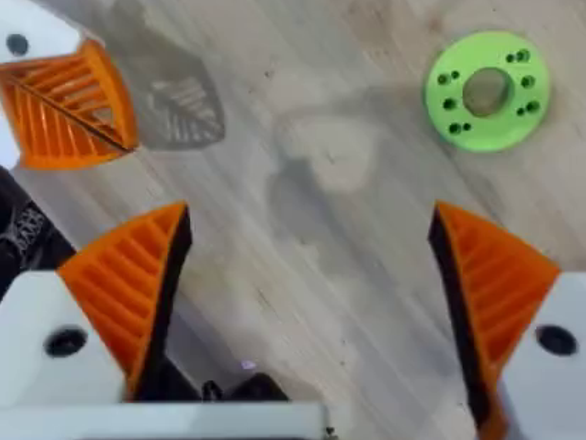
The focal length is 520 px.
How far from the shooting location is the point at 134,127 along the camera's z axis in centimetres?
28.4

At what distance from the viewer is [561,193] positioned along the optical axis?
16.57 inches

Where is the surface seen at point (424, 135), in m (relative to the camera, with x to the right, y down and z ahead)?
(0.108, -0.070, 0.423)

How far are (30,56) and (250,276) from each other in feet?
0.87

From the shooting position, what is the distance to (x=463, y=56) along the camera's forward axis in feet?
1.27

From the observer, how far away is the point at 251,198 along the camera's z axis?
454 millimetres

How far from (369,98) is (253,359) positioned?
0.26 m

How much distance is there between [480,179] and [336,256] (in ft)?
0.45

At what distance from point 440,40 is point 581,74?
0.11 m

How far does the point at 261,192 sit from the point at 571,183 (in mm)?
255

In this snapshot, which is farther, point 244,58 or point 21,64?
point 244,58

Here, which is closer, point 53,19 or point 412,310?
point 53,19

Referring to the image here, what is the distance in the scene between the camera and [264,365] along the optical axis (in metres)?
0.49

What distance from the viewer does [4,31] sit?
0.26 metres

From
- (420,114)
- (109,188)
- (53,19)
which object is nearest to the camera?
(53,19)

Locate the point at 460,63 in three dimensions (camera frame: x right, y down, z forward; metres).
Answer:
(0.127, -0.119, 0.388)

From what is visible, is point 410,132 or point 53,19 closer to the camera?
point 53,19

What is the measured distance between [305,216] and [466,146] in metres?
0.14

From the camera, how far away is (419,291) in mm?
455

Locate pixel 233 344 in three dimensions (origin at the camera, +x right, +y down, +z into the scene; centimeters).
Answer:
(-5.6, 11.6, 48.9)

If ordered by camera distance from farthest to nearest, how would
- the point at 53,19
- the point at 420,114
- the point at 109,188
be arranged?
the point at 109,188 > the point at 420,114 > the point at 53,19

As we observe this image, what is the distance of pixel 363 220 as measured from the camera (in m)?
0.45

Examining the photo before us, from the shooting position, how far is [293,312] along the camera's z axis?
0.47 metres
